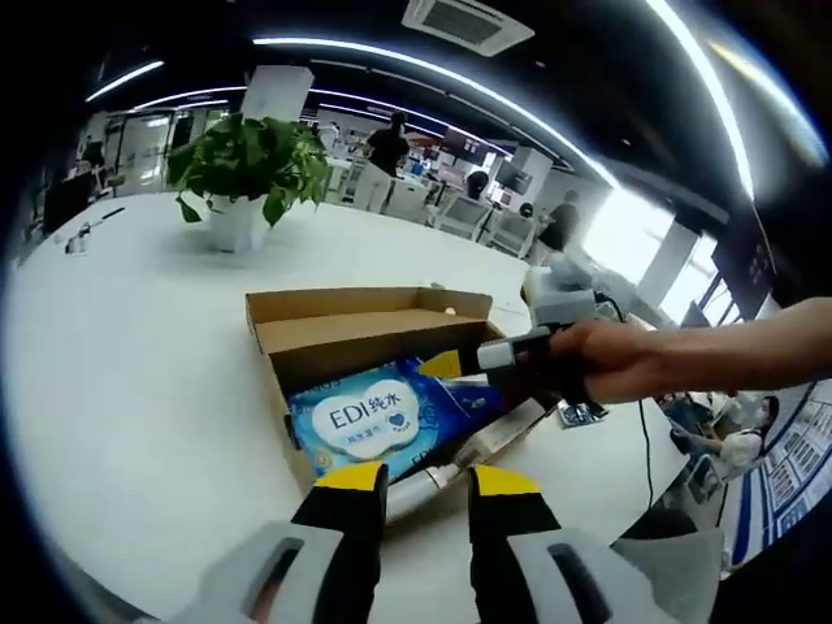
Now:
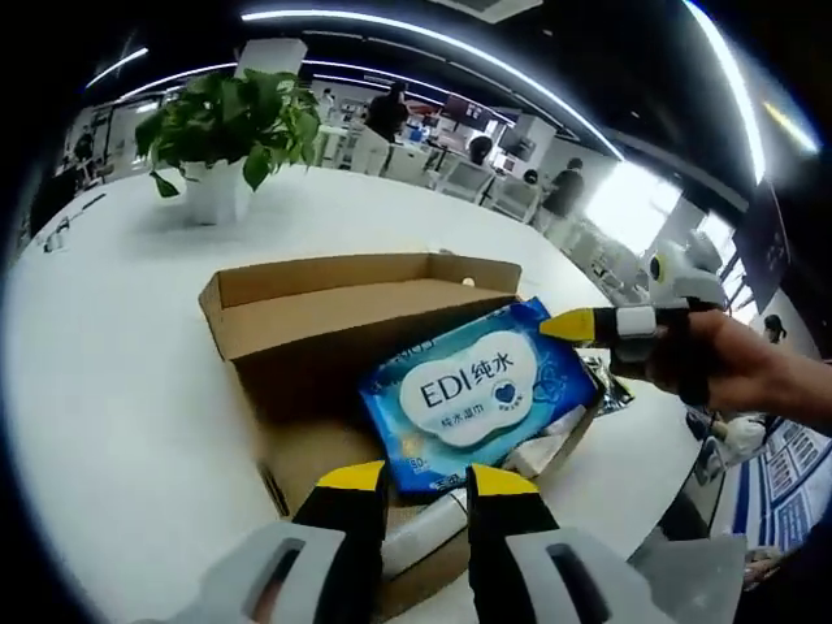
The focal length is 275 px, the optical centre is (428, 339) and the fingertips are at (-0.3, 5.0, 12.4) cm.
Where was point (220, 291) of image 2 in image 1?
[250, 310]
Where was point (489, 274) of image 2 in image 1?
[467, 305]
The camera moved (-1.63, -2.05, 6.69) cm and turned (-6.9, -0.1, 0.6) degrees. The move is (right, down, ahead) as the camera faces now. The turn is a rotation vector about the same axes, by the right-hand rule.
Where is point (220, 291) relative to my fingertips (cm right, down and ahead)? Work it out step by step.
Same point in image 1: (250, 310)
Lens distortion: too large to triangulate
Estimated depth ≈ 21.8 cm
Right of the camera ≈ -21.3 cm
Down from the camera ≈ -4.9 cm
Offset = (right, down, depth) − fingertips = (-21.3, -4.9, 21.8) − (-0.3, 5.0, 12.4) = (-21.0, -9.9, 9.4) cm
Between the fingers? no
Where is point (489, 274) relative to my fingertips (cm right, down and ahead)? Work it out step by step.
Same point in image 1: (467, 305)
Lens distortion: small
With the camera's turn undone = (467, 305) rotated by (6.9, 0.1, -0.6) degrees = (468, 270)
Parallax in x = 468 − 489 = -21 px
Pixels from centre = 468 − 428 = 40 px
Depth = (focal length × move right − pixels from centre × move ahead) ÷ parallax = (275 × (-1.63) − 40 × 6.69) ÷ (-21) = (-448.25 − 267.6) ÷ (-21) = -715.85 ÷ (-21) = 34.1 cm
Right of the camera ≈ 7.8 cm
Down from the camera ≈ -8.3 cm
Offset = (right, down, depth) − fingertips = (7.8, -8.3, 34.1) − (-0.3, 5.0, 12.4) = (8.1, -13.3, 21.7) cm
Between the fingers? no
